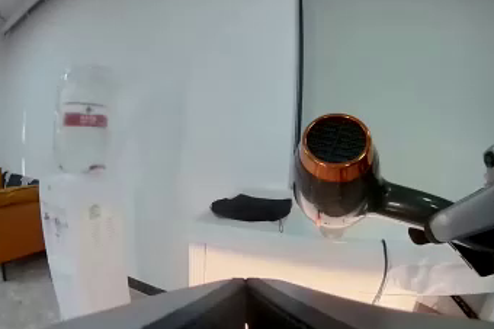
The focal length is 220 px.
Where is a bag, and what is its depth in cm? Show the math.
Pixel: (250, 208)
Edge pixels: (215, 200), (288, 214)
Span in the image = √((288 - 215)² + (214 - 200)²) = 74 px
Physical span ≈ 27.2 cm
Depth = focal length · physical span / span in the image = 220 · 27.2 / 74 = 80.9 cm
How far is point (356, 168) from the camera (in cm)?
15.6
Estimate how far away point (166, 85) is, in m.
1.147
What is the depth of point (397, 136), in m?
0.897
